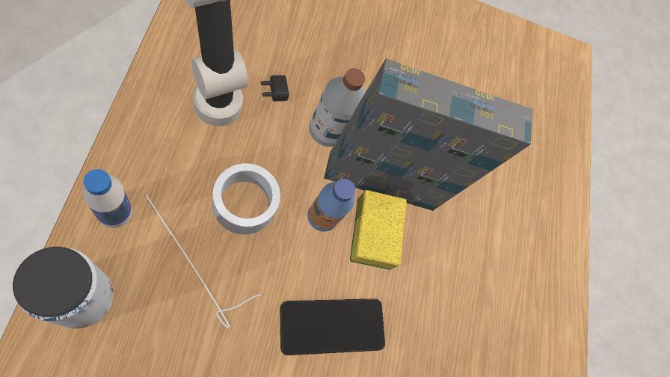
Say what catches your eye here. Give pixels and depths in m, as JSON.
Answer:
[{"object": "charger", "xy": [277, 88], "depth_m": 0.832}, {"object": "bottle", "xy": [336, 107], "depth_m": 0.733}, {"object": "sponge", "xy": [378, 230], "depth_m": 0.774}]

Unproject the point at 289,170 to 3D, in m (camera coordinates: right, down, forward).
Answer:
(-0.075, -0.029, 0.814)

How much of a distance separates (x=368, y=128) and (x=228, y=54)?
0.23 m

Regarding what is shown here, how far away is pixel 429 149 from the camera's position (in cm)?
66.1

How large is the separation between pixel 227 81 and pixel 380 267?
14.74 inches

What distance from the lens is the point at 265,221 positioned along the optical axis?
0.73 m

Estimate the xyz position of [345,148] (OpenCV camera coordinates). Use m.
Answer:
(0.015, -0.058, 0.709)

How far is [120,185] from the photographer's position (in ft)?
2.11

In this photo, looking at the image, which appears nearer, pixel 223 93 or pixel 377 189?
pixel 223 93

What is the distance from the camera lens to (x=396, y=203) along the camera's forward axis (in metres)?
0.80

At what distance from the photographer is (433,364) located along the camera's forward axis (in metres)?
0.77

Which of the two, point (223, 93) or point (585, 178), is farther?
point (585, 178)

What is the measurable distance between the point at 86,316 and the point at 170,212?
19.6 cm

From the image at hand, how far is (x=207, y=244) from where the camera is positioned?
73.9 centimetres

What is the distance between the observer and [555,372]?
81.2 cm

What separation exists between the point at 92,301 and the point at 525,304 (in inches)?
26.43

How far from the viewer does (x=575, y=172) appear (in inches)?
37.98

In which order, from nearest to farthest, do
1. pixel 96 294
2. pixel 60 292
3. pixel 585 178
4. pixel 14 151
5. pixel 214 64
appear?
pixel 60 292 → pixel 96 294 → pixel 214 64 → pixel 585 178 → pixel 14 151
